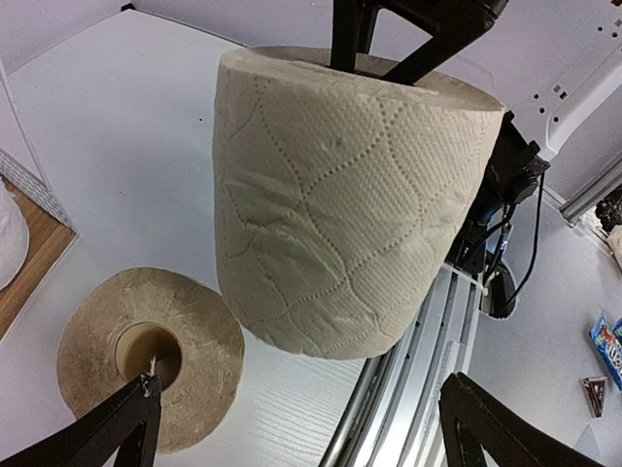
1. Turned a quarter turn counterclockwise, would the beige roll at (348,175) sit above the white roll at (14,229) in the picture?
Yes
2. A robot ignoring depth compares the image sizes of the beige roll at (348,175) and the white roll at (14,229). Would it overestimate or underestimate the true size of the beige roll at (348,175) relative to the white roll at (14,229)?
Overestimate
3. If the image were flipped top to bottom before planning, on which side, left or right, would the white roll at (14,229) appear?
Left
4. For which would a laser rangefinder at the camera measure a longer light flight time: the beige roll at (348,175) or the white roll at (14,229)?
The white roll
